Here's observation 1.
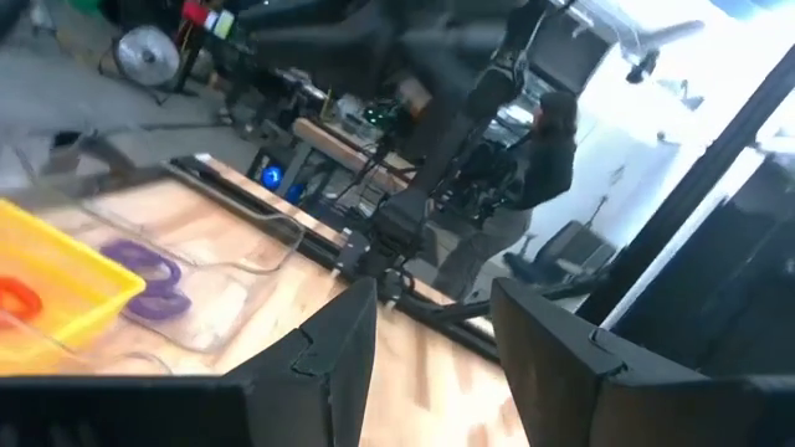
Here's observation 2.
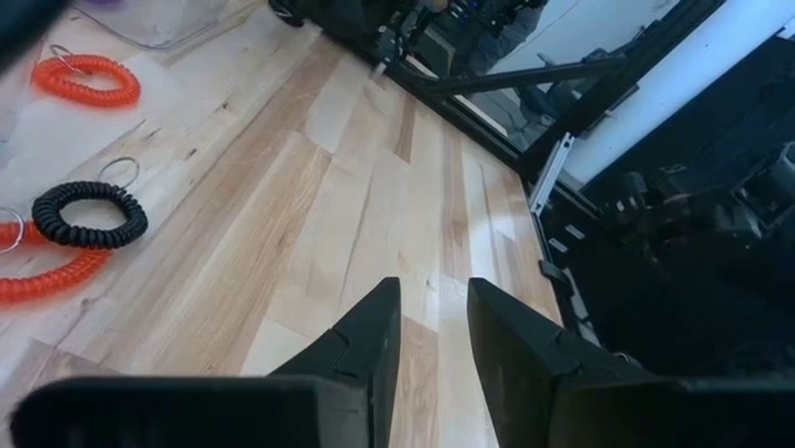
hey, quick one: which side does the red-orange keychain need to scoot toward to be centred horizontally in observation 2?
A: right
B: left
A
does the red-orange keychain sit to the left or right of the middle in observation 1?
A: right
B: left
B
